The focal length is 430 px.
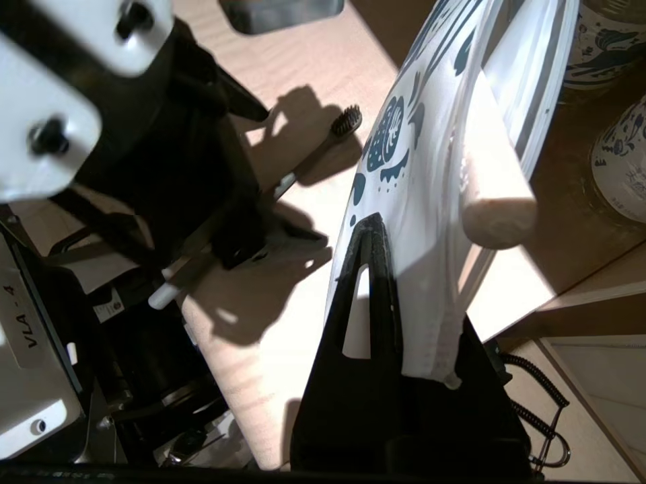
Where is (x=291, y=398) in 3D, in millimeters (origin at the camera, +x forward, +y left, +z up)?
(253, 17, -90)

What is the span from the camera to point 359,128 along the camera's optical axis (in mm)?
291

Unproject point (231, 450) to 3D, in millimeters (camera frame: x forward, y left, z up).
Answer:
(712, 147, -338)

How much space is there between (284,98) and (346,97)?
4.3 cm

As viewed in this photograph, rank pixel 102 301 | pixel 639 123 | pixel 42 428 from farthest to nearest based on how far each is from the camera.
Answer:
pixel 102 301 > pixel 42 428 > pixel 639 123

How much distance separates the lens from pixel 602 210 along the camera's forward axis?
0.257 m

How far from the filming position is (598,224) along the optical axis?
0.850ft

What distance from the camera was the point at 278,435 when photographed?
0.819 ft

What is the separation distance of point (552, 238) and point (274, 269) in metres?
0.173

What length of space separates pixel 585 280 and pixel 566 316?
0.053 metres

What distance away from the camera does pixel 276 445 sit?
0.815ft

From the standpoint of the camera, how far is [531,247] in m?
0.261

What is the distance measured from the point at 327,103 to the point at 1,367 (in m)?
0.301

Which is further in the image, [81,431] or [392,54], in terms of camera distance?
[81,431]

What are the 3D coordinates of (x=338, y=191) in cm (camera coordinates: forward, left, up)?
(28.3, -1.1, 3.2)

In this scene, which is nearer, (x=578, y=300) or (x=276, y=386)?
(x=578, y=300)

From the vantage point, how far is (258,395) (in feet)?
0.842

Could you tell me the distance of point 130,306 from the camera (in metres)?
0.827

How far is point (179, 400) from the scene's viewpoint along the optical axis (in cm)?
77.4

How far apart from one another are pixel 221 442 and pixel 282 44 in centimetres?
62.8

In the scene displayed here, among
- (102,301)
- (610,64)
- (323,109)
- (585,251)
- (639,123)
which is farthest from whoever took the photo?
(102,301)

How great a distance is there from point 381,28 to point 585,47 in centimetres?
13.6
